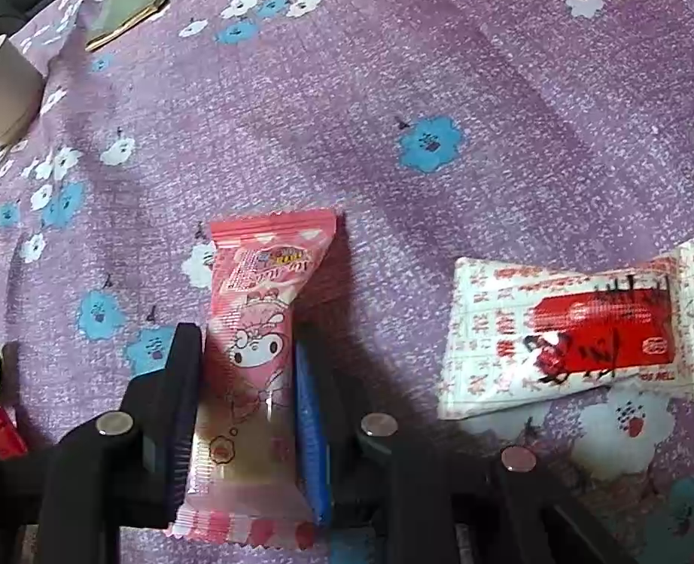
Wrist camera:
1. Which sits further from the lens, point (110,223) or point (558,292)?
Point (110,223).
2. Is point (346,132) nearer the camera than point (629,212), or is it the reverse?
Point (629,212).
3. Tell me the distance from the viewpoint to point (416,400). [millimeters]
112mm.
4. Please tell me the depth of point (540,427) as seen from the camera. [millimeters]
99mm.
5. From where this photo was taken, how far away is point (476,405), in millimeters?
98mm.
